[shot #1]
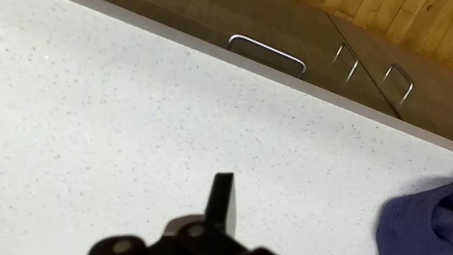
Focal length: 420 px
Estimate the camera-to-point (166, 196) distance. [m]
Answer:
Approx. 0.478 m.
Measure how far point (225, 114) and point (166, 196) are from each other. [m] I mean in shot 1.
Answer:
Approx. 0.123 m.
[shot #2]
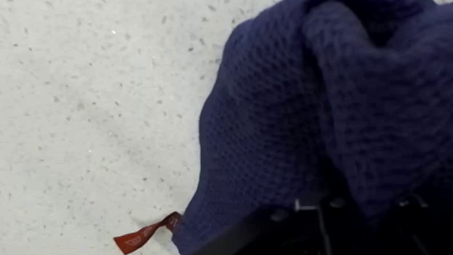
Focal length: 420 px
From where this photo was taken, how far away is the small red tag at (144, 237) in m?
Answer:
Approx. 0.250 m.
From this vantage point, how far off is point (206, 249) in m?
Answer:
Approx. 0.106 m.
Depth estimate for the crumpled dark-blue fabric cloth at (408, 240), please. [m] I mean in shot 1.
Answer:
Approx. 0.467 m.
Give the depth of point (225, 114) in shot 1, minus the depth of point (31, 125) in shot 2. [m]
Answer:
0.179 m.
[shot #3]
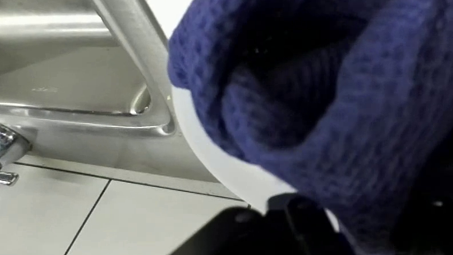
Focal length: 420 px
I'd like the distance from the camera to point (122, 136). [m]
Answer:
Approx. 0.417 m.
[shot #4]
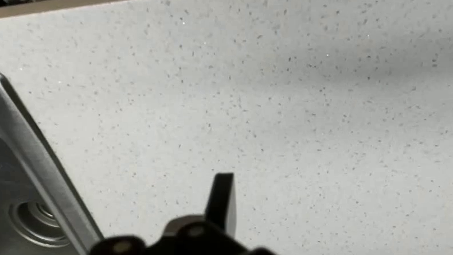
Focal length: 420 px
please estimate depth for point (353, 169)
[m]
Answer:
Approx. 0.358 m.
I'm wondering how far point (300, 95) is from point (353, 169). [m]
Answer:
Approx. 0.085 m.
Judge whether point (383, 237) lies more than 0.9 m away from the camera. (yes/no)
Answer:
No.
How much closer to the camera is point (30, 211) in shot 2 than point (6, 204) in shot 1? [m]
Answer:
0.213 m.
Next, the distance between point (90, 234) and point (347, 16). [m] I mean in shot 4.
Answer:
Approx. 0.357 m.
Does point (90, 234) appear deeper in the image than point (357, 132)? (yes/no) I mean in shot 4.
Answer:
Yes.
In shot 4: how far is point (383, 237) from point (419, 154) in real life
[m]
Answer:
Approx. 0.105 m.
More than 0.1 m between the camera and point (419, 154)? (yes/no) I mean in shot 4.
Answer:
Yes.
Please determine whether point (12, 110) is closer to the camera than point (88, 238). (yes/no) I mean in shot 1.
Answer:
Yes.
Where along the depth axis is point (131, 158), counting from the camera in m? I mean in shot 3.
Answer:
Approx. 0.458 m.
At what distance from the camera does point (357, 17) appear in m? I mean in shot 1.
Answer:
Approx. 1.247 m.
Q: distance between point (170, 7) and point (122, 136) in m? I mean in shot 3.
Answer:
Approx. 0.188 m.
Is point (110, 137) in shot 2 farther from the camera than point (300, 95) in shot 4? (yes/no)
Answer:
No.
